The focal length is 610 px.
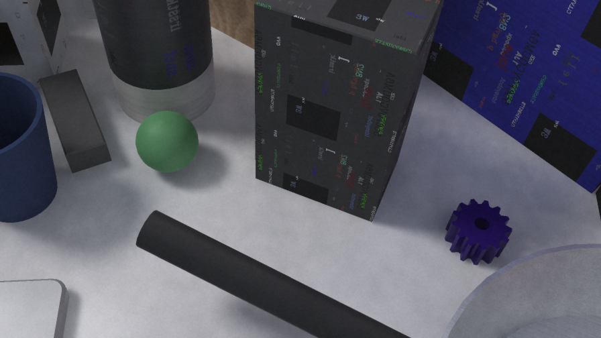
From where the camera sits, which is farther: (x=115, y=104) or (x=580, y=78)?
(x=115, y=104)

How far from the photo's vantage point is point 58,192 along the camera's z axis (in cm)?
42.0

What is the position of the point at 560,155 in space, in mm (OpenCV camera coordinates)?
(190, -10, 446)

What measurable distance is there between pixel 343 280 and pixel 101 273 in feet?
0.502

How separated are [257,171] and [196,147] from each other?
4.6 centimetres

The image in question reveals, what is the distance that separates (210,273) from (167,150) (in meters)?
0.116

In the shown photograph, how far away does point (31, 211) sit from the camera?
40.1 cm

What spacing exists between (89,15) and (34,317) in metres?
0.283

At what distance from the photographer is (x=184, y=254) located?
1.047 feet

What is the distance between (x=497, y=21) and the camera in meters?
0.426

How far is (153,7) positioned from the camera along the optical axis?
37.5 centimetres

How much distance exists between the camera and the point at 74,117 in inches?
17.10

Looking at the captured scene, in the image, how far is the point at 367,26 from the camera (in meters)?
0.309

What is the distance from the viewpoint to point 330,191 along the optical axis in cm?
41.1

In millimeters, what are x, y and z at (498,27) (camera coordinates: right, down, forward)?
(139, -99, 428)

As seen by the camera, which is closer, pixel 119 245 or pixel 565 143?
pixel 119 245

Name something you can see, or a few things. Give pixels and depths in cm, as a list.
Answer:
- block (74, 121): 43.2 cm
- ball (166, 141): 40.4 cm
- gear (477, 231): 39.5 cm
- box (337, 94): 34.0 cm

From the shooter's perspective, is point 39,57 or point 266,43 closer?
point 266,43
